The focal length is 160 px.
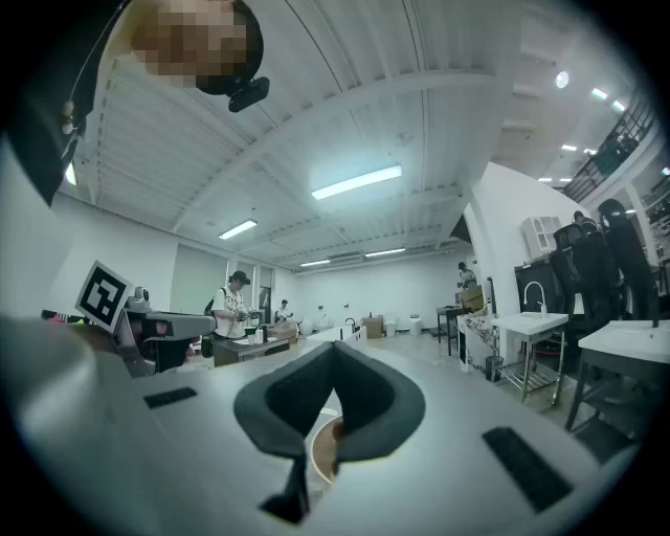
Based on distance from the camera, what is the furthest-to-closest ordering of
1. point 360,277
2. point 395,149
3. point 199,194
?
point 360,277, point 199,194, point 395,149

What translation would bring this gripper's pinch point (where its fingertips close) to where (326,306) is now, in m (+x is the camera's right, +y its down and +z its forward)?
(-0.252, 1.484, 5.671)

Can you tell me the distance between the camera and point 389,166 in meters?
1.520

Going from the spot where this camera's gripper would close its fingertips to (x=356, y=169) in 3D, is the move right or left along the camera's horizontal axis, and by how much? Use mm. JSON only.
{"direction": "right", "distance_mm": 320}

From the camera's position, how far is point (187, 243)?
114.32 inches

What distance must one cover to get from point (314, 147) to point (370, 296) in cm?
465.3

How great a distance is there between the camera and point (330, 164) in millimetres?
1817

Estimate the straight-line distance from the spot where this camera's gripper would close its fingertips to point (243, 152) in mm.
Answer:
2140

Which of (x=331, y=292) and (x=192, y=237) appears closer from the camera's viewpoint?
(x=192, y=237)

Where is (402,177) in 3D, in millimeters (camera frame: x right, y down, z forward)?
(1037, -1310, 2066)

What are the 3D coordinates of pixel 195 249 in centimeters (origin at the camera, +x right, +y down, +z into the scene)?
(-340.5, -38.3, 316.4)

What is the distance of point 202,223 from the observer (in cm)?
265.7

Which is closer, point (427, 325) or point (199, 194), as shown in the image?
point (199, 194)

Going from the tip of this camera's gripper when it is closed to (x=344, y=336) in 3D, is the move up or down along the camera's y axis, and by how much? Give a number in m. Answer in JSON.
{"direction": "down", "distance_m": 1.106}

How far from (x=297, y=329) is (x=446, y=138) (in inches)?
203.18

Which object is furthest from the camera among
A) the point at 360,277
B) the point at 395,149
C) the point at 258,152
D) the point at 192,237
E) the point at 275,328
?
the point at 360,277

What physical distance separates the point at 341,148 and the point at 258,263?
4.389 m

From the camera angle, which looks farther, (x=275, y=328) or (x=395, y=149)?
(x=275, y=328)

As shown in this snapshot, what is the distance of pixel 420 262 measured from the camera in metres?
4.806

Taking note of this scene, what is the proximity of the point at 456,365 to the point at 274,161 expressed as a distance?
147.49 inches

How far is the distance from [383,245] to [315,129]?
337.6cm

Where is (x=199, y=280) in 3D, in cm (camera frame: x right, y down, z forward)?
(-325.9, 36.4, 317.0)

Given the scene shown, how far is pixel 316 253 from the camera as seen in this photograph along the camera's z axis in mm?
4860

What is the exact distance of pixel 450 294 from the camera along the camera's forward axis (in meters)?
4.222

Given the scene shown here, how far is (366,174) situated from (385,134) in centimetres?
50.0

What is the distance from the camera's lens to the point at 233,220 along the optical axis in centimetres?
279.9

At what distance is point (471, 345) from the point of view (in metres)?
1.433
